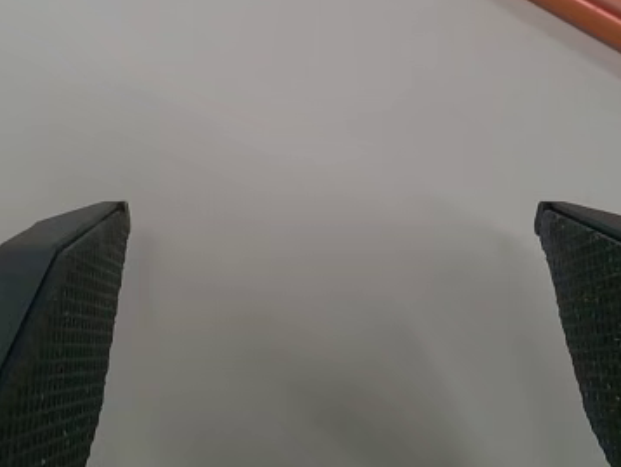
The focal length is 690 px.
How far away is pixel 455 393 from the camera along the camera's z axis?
10.5cm

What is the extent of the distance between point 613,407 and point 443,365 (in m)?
0.028

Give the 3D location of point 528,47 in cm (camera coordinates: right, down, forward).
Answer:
(5.3, -4.5, 16.7)

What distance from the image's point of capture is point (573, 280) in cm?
9.4

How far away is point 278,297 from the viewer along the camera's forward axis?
115 mm

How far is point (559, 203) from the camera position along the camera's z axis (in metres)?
0.101

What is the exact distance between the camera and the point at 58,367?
0.230 ft

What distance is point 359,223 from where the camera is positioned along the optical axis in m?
0.126

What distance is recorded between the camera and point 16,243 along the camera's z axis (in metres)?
0.078

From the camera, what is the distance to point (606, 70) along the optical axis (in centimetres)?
16.1

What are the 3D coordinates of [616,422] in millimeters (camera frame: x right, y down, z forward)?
(35, 22, 83)

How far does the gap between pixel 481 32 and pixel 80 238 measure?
0.125m

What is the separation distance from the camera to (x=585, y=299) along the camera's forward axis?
0.297 feet

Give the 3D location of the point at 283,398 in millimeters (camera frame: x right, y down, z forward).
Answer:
(-4, 24, 105)

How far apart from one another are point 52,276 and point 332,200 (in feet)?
0.222
